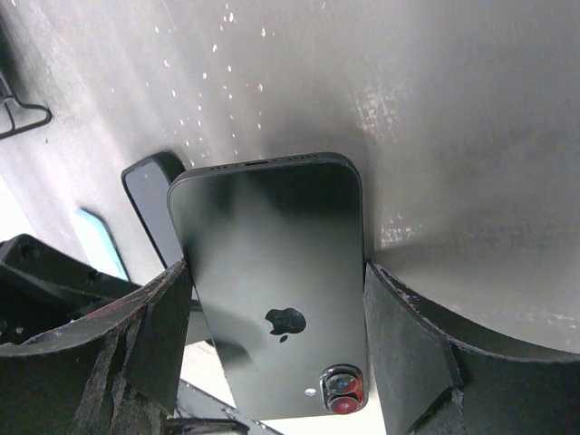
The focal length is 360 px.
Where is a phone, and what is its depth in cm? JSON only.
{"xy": [268, 230], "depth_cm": 13.3}
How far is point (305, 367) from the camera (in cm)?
17.1
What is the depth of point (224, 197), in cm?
12.8
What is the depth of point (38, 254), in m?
0.17
